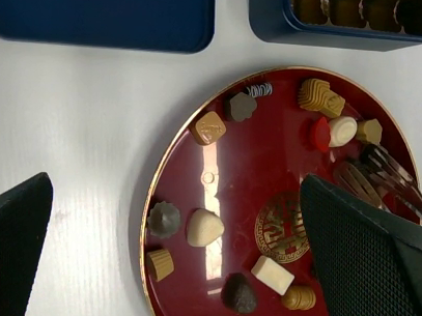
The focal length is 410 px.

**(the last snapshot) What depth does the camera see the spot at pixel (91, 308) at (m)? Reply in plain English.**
The depth is 0.333 m.

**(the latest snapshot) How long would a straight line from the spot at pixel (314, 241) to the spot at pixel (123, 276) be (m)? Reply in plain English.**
About 0.240 m.

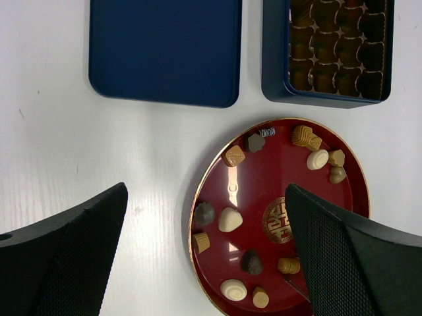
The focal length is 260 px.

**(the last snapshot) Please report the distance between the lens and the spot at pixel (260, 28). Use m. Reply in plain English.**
Approximately 0.371 m.

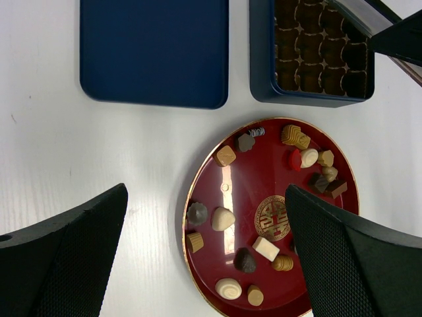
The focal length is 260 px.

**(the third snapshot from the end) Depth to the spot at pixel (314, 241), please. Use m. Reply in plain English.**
Somewhere near 0.140 m.

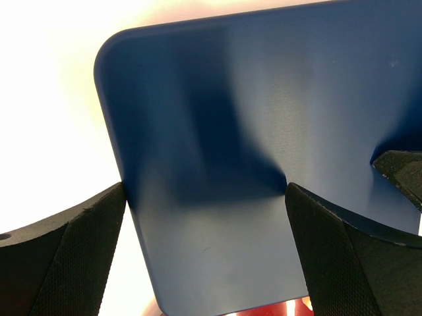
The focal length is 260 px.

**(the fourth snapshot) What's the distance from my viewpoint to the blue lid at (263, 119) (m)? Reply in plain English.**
0.133 m from the camera.

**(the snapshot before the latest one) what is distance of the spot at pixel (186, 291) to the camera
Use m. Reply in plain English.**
Close to 0.351 m.

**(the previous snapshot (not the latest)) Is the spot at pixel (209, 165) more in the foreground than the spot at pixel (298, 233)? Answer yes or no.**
No

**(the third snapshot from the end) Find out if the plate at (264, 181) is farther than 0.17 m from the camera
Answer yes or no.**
Yes

